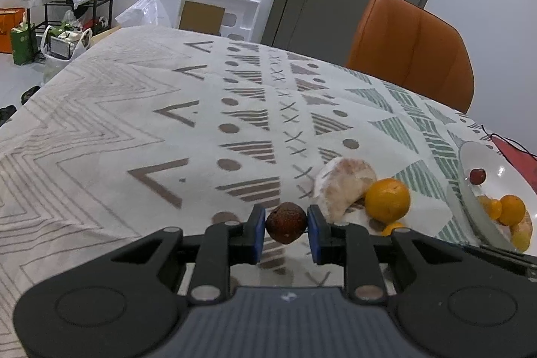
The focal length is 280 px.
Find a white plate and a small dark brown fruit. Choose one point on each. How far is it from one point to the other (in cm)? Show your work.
White plate: pixel (504, 180), depth ≈ 32.5 cm
Small dark brown fruit: pixel (287, 220), depth ≈ 13.5 cm
Difference in the image plane ≈ 32.7 cm
Depth difference = 32.5 − 13.5 = 19.0 cm
Straight-line distance = √(difference in the image plane² + depth difference²) = √(32.7² + 19.0²) = 37.8 cm
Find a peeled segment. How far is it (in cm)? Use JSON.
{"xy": [343, 180], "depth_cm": 22.4}
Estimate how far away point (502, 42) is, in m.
0.880
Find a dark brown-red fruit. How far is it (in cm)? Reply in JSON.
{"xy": [477, 175], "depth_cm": 30.3}
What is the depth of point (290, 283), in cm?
16.1
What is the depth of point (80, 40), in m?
1.060
